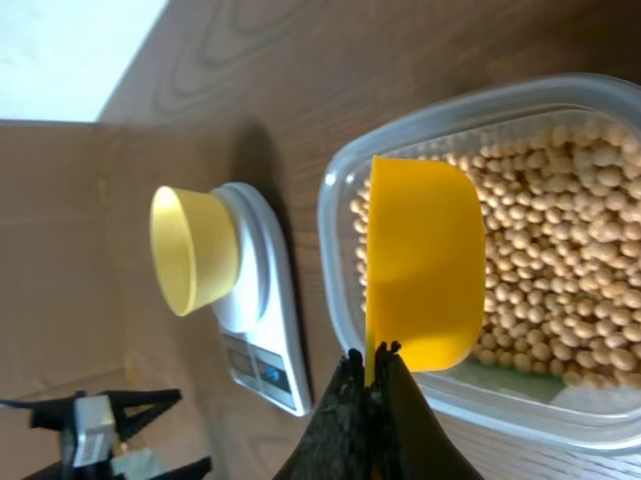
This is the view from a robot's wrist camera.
quick q: point x=343, y=319 farther from cam than point x=612, y=103?
Yes.
Quick one: depth of point x=212, y=250 in cm? Digits only.
37.5
which is nearer, point x=8, y=124 or point x=182, y=28
point x=182, y=28
